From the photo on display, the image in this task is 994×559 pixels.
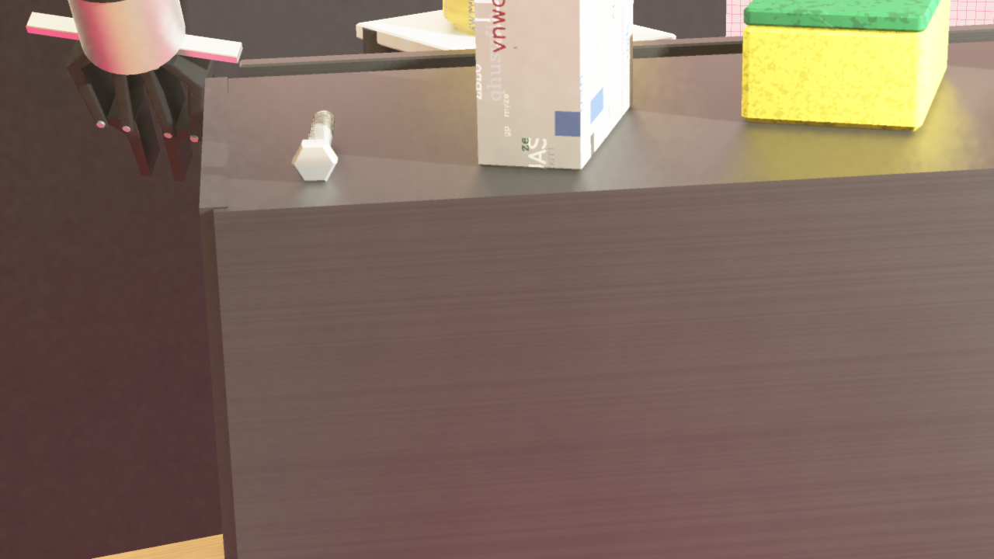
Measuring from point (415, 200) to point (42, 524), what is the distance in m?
0.849

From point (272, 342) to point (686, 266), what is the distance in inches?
5.20

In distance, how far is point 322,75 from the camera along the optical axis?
2.524 feet

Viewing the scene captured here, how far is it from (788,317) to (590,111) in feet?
0.302

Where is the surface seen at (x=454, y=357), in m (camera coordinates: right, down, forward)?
(-0.013, 0.025, 0.623)

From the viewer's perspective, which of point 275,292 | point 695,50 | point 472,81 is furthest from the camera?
point 695,50

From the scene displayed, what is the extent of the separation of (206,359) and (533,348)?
793 millimetres

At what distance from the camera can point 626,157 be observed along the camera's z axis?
2.121ft

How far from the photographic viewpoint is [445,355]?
0.622 metres

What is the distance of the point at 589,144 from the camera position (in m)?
0.643

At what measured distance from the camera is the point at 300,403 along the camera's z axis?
2.038ft

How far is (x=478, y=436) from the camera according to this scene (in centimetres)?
63.3

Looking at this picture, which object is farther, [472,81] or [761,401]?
[472,81]

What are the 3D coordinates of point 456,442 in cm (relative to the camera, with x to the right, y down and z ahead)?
(-1.3, 5.2, 63.2)

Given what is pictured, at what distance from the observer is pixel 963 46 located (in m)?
0.796

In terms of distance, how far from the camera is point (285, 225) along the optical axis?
0.602 m

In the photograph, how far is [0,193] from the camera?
129.8 centimetres

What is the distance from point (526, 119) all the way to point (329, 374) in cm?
10.3

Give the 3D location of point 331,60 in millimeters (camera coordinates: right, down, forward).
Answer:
(-71, -94, 845)

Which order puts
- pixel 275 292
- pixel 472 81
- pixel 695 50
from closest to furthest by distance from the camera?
pixel 275 292 → pixel 472 81 → pixel 695 50

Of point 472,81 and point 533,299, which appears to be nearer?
point 533,299
